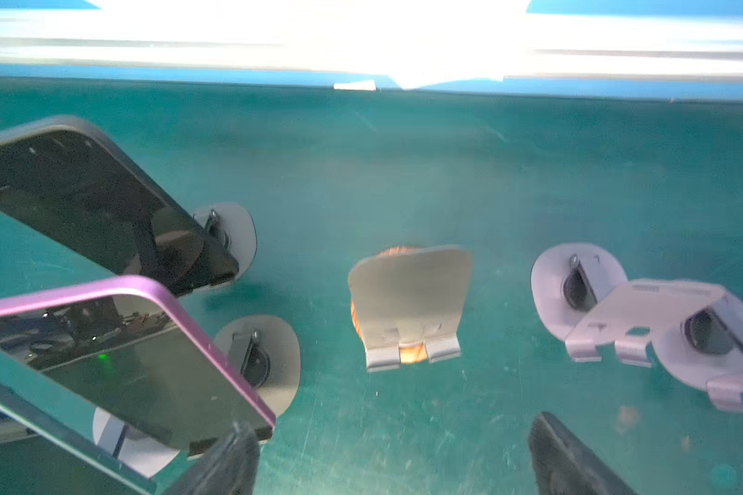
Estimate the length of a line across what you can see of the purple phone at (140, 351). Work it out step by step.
True span ≈ 14.2 cm
Edge pixels: (37, 292), (273, 427)
Span in pixels = √((273 - 37)² + (427 - 292)²) = 272 px
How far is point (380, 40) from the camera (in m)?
0.25
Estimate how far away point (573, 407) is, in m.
0.24
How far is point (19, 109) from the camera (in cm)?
36.3
